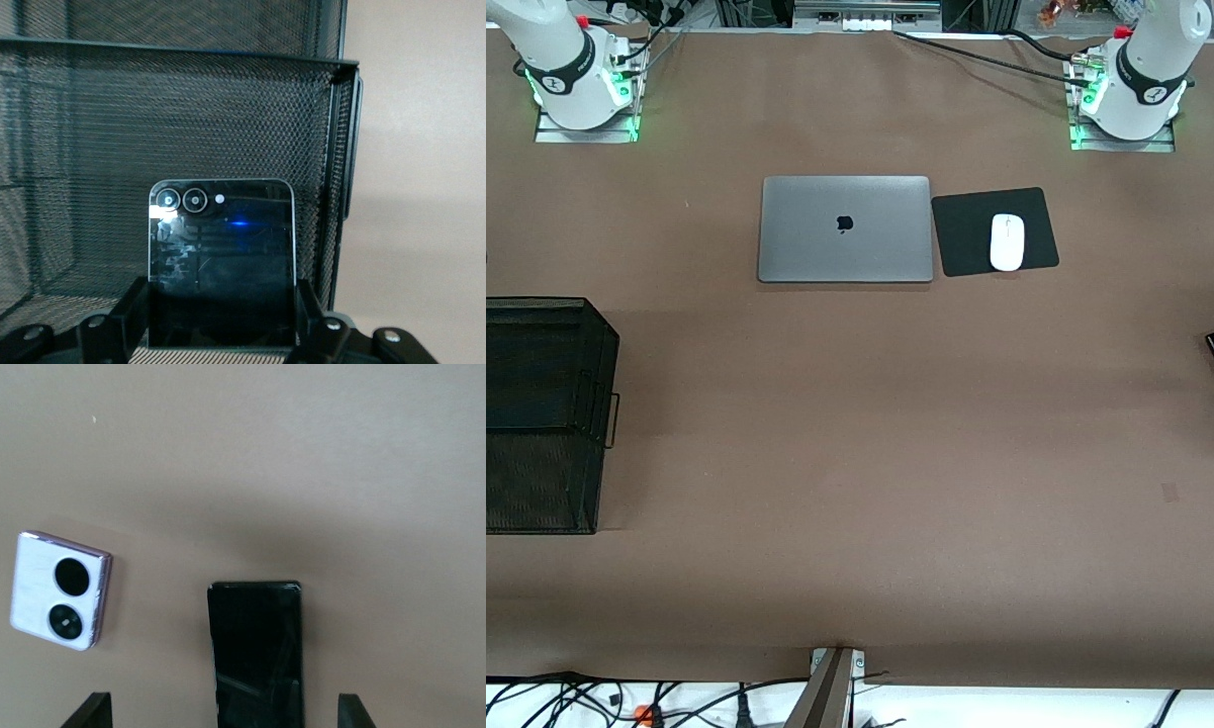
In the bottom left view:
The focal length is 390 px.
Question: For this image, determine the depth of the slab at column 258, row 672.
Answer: 29.8 centimeters

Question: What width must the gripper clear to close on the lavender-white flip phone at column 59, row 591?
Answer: 7.8 centimeters

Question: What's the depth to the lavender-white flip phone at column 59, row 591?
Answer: 30.8 centimeters

